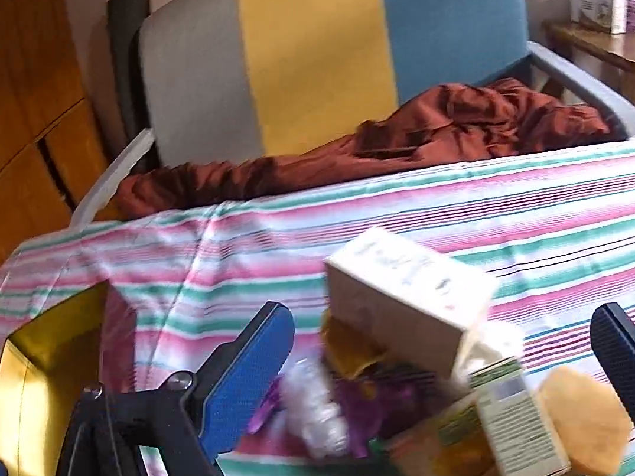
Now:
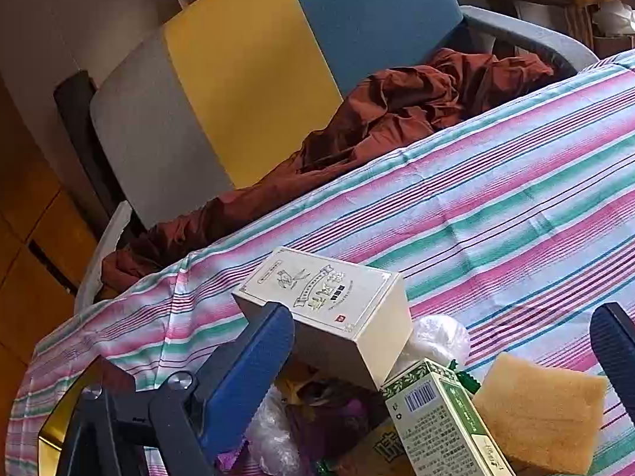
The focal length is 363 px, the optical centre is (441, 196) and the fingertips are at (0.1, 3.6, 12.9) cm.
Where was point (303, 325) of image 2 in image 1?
[406, 307]
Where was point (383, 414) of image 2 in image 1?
[439, 403]
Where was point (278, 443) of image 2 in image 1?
[327, 416]
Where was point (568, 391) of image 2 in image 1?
[611, 404]
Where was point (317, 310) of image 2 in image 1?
[423, 295]
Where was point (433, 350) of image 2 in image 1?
[496, 353]
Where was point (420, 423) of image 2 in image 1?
[507, 411]
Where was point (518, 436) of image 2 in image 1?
[571, 435]
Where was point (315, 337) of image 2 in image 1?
[413, 320]
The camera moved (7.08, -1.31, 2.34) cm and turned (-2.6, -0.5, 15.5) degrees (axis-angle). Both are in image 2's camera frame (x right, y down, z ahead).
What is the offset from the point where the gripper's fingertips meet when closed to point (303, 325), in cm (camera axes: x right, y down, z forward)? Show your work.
Match in image 1: (406, 307)
Lens distortion: too large to triangulate
Depth ≈ 17.1 cm
Right of the camera ≈ -7.1 cm
Down from the camera ≈ 6.7 cm
Offset = (right, down, depth) - fingertips = (-7.1, 6.7, 17.1) - (0.1, 3.6, 12.9) = (-7.2, 3.1, 4.2) cm
Would closing now pinch that exact spot? no
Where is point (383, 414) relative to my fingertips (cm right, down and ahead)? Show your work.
Match in image 1: (439, 403)
Lens distortion: too large to triangulate
Depth ≈ 19.8 cm
Right of the camera ≈ -3.7 cm
Down from the camera ≈ 13.8 cm
Offset = (right, down, depth) - fingertips = (-3.7, 13.8, 19.8) - (0.1, 3.6, 12.9) = (-3.8, 10.2, 6.9) cm
Would closing now pinch that exact spot? no
